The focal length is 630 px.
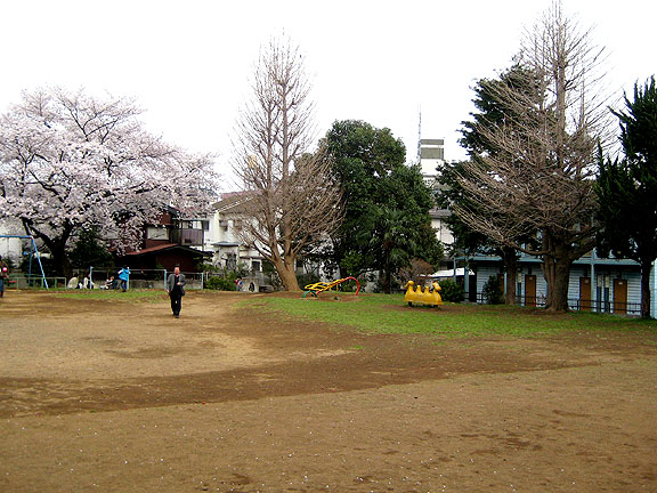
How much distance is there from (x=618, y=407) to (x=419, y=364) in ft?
14.5

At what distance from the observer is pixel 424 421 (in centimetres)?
803

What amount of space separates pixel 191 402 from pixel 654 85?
17.8 meters

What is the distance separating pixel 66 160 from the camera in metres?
35.2

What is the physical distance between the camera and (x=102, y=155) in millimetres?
36017

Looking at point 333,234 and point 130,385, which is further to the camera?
point 333,234

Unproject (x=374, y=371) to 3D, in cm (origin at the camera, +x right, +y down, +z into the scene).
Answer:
(86, 233, 1184)

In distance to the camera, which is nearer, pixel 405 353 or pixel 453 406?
pixel 453 406

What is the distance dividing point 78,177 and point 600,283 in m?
29.3

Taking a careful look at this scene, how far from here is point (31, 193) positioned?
36.0m

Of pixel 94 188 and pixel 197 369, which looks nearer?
pixel 197 369

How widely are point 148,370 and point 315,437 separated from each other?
17.1ft

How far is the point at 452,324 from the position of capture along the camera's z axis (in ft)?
64.9

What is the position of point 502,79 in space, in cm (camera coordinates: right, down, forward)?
(837, -803, 3041)

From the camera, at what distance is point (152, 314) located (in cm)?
2175

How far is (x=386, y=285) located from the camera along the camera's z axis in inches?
1613

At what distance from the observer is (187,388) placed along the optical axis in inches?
392

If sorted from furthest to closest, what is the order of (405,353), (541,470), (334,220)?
(334,220), (405,353), (541,470)

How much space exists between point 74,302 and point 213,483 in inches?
837

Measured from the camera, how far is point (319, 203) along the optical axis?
33476 mm

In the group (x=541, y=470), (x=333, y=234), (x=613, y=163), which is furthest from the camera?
(x=333, y=234)

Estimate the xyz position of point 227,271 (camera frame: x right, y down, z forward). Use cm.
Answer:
(-682, 166, 4298)

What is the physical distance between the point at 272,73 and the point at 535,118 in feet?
47.6
